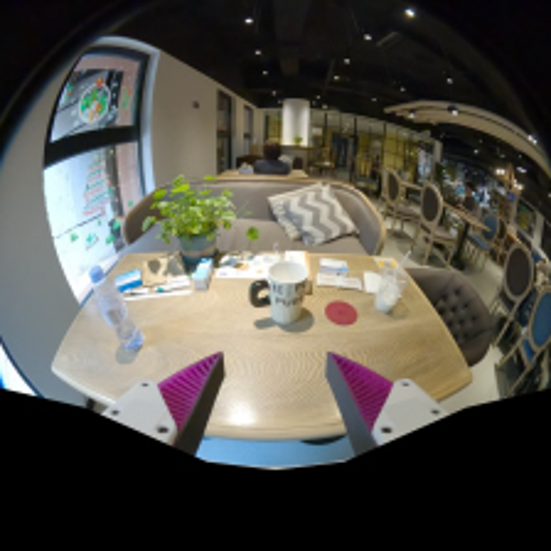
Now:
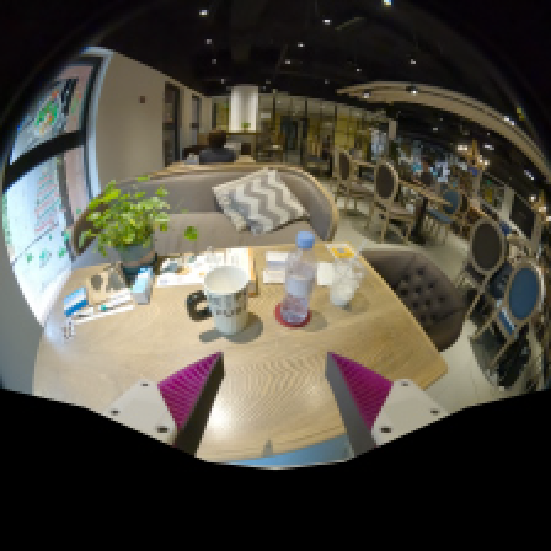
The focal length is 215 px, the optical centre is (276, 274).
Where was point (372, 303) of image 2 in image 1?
[412, 312]
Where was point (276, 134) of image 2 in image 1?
[328, 150]
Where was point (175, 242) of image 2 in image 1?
[229, 243]
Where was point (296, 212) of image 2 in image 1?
[346, 227]
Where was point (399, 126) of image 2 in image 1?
[444, 148]
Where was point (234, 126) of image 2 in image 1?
[287, 140]
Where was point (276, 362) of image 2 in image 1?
[323, 352]
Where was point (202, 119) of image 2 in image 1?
[255, 130]
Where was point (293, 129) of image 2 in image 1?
[344, 146]
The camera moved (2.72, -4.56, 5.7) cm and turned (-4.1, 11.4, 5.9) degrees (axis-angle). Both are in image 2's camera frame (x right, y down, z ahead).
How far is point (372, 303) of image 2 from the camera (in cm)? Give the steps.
Match in image 1: (412, 312)
Lens distortion: too large to triangulate
Estimated depth: about 56.4 cm
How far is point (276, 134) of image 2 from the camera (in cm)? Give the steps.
Match in image 1: (328, 150)
Lens distortion: too large to triangulate
Estimated depth: about 514.1 cm
